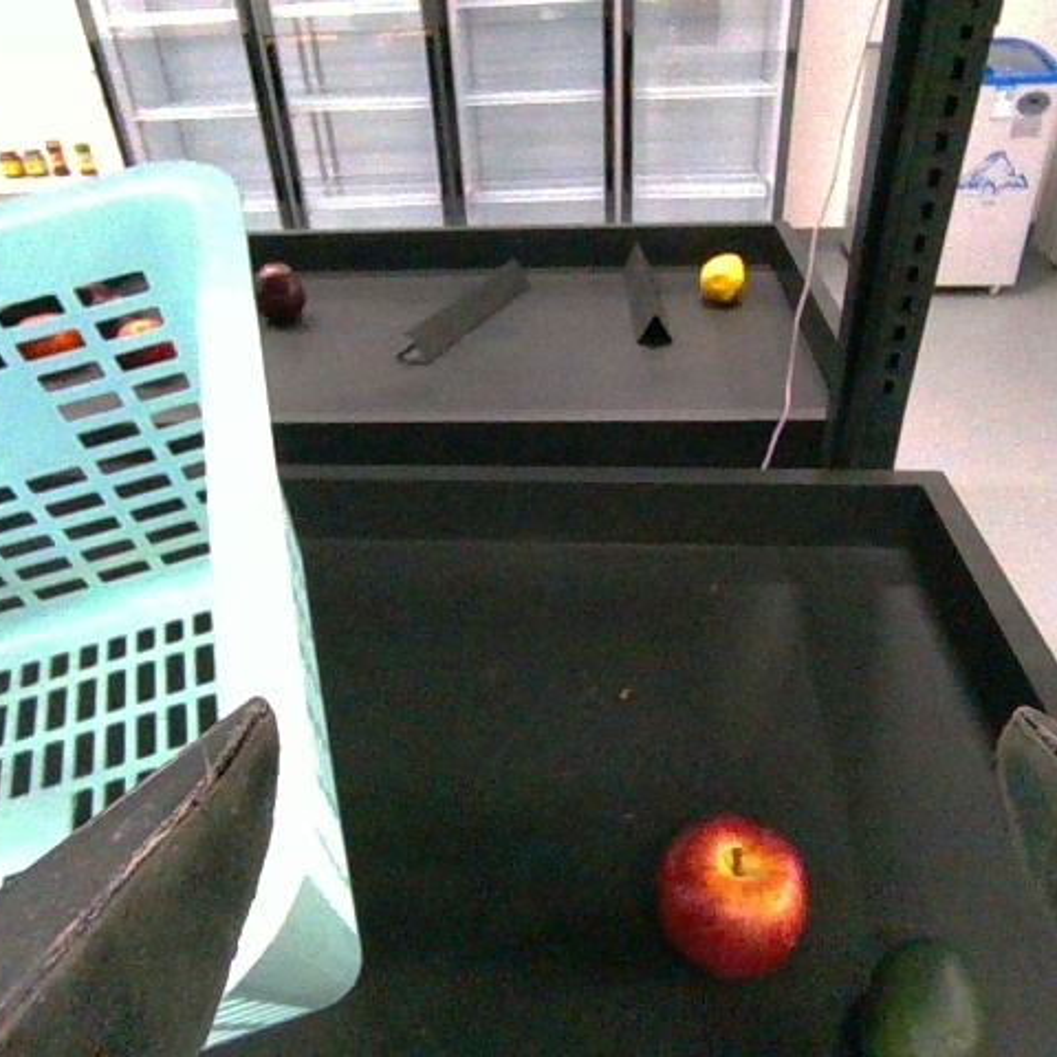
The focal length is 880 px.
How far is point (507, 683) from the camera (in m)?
0.686
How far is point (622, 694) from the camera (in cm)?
67.3
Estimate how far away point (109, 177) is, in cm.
30.5
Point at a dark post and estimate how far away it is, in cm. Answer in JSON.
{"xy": [908, 221], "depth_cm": 68.9}
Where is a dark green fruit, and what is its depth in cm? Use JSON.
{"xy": [923, 1003], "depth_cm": 42.7}
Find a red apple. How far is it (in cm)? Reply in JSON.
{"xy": [732, 892], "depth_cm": 46.6}
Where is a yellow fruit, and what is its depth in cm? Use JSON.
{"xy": [721, 278], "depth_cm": 134.9}
